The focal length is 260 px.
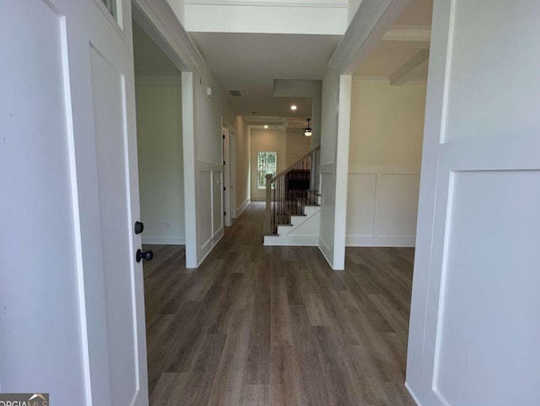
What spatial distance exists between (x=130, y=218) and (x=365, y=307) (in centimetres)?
218

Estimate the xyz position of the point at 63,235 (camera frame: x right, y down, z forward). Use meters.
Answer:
(-0.54, 0.08, 0.68)

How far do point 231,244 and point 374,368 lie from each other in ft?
10.1

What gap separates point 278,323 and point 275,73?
3.36 metres

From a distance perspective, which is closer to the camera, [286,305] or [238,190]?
[286,305]

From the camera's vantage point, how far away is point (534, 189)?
0.79m

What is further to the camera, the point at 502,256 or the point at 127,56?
the point at 127,56

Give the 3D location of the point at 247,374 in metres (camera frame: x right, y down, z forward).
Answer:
(-0.14, 1.06, 1.62)

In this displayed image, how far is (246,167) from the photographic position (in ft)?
30.1

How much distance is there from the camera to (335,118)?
3.24 m

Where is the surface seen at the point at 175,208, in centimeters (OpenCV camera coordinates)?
(-158, 8, 431)

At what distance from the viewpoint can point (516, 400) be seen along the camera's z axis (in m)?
0.87

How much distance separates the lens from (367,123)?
4063mm

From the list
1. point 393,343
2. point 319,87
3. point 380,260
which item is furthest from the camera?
point 319,87

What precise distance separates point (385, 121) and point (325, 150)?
1.19 m

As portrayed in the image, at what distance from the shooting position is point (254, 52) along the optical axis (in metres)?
3.09

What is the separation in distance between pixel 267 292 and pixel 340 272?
1057 millimetres

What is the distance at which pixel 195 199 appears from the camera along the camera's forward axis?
3214mm

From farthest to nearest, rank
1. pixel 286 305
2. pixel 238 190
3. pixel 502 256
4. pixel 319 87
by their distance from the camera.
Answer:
pixel 238 190 > pixel 319 87 > pixel 286 305 > pixel 502 256

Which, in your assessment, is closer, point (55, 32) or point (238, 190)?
point (55, 32)

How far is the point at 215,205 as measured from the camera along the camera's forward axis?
4.33 metres

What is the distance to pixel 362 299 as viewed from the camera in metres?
2.55

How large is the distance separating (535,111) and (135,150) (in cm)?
150
